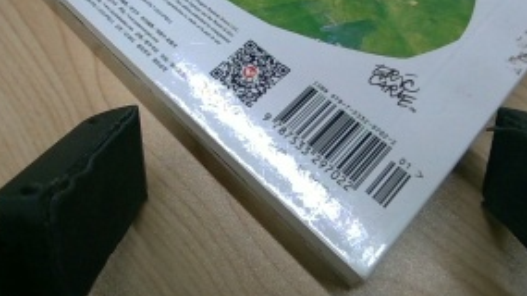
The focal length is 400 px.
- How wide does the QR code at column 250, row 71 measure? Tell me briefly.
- Somewhere near 1.3 centimeters.
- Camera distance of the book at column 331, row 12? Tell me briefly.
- Roughly 10.8 centimeters from the viewpoint.
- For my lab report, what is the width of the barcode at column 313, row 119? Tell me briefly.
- Somewhere near 1.2 centimeters.
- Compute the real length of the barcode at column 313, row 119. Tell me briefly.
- 2.4 centimeters.
